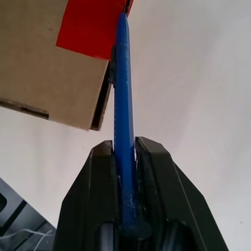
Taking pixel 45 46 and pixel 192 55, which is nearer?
pixel 45 46

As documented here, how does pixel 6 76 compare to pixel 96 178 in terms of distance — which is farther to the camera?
pixel 6 76

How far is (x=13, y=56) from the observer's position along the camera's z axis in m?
0.126

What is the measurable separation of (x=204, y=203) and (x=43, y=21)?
0.383 feet

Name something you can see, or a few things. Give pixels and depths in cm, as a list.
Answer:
- slim blue cutter (123, 90): 9.2 cm

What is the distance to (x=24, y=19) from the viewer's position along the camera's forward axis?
122 millimetres

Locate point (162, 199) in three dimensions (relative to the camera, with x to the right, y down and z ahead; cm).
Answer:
(1.0, 1.9, 6.1)

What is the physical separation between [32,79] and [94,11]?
1.99 inches

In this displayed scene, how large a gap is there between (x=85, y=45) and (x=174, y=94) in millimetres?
108

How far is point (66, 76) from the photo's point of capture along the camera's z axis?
5.13 inches

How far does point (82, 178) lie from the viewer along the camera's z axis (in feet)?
0.225

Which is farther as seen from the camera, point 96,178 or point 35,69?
point 35,69

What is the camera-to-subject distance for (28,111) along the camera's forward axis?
134 mm

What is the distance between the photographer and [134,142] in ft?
0.286

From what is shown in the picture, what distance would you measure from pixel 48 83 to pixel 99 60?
3.2cm

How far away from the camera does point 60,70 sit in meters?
0.130

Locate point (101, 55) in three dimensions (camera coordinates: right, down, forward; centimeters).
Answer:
(-1.3, -3.8, 12.5)

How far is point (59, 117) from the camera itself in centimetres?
13.5
